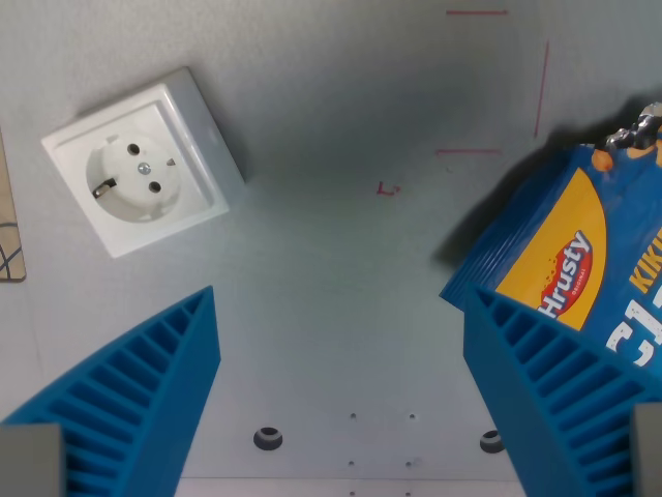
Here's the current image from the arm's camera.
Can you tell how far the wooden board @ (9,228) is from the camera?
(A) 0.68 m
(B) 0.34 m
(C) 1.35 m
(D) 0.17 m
B

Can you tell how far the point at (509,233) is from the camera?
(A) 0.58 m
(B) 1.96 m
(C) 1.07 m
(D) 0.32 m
D

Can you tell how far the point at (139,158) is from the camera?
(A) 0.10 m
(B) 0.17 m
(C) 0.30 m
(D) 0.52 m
C

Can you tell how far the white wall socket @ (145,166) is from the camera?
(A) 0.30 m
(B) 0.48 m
A

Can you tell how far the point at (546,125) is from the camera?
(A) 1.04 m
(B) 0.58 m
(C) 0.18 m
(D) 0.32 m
D

